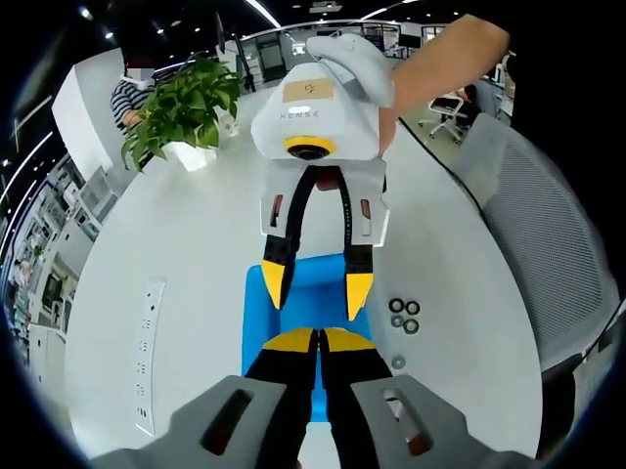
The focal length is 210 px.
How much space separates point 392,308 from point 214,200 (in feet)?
1.32

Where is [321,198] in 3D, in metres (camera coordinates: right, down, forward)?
(0.008, -0.063, 0.358)

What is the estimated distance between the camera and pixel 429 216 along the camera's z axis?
296 mm

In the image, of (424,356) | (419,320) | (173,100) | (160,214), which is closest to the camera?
(424,356)

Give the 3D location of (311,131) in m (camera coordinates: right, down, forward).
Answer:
(-0.002, -0.048, 0.088)

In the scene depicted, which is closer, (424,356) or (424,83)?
(424,83)

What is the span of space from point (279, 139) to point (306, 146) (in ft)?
0.05

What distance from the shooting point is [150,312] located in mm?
254

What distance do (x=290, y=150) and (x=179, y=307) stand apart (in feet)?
0.99

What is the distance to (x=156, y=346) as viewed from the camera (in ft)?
0.70

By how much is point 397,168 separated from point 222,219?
36.2cm

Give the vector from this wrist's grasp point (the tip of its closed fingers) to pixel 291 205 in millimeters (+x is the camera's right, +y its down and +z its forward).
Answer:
(-23, -81, 44)

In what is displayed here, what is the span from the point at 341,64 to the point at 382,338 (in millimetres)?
246

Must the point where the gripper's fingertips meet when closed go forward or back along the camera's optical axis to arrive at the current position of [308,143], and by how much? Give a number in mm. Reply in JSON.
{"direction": "back", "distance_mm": 21}

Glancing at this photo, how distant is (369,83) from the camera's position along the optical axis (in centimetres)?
8.1

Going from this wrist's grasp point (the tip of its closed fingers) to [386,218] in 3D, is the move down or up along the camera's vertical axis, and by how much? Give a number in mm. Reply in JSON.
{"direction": "up", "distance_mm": 71}

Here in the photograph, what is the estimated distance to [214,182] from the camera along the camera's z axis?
0.46 meters

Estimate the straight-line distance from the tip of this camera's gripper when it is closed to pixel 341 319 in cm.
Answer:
11.7

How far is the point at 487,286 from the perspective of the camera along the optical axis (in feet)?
0.67

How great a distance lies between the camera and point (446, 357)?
16.8 cm

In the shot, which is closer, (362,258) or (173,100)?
(362,258)

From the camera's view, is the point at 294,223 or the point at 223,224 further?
the point at 223,224

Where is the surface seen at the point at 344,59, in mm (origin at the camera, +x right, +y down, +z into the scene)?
(14, -89, 75)

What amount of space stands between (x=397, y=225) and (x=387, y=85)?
0.788ft

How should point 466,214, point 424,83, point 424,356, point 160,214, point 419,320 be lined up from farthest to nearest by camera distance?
point 160,214 → point 466,214 → point 419,320 → point 424,356 → point 424,83

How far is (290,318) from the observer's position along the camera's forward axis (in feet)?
0.76

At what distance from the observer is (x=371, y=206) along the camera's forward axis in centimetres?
14.7
